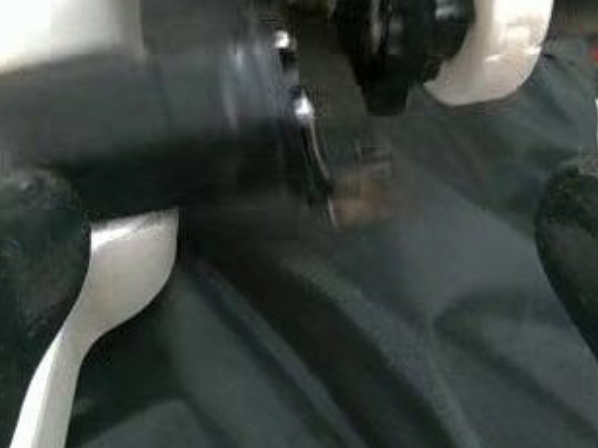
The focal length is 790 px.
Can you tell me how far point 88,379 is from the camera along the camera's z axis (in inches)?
6.78

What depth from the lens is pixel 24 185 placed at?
0.088 metres

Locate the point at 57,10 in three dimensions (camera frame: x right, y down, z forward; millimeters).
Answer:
(-41, -36, 127)

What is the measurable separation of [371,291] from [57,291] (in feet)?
0.383

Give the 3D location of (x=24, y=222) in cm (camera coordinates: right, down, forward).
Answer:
(-2.9, 0.0, 8.3)

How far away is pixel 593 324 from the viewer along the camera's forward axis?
0.300 feet

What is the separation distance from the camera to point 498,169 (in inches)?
9.33

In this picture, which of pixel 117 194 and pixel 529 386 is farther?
pixel 529 386

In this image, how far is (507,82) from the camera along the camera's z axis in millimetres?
128

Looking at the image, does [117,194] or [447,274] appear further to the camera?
[447,274]

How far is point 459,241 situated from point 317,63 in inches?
4.29

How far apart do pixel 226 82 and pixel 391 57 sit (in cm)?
2.9

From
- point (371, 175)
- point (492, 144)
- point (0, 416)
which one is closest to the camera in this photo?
point (0, 416)

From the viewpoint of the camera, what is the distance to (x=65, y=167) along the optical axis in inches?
4.28

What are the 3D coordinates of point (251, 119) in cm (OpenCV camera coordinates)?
(-0.7, -1.5, 10.8)

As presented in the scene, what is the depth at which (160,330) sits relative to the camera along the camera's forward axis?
183mm

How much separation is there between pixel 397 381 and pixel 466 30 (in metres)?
0.090

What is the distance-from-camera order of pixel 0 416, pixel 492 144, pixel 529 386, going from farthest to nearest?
pixel 492 144 → pixel 529 386 → pixel 0 416

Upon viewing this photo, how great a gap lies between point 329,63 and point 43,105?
4.2 cm

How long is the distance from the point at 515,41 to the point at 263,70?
4.0 cm

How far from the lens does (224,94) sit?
108 mm

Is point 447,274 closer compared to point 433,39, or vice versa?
point 433,39

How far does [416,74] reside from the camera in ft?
0.422
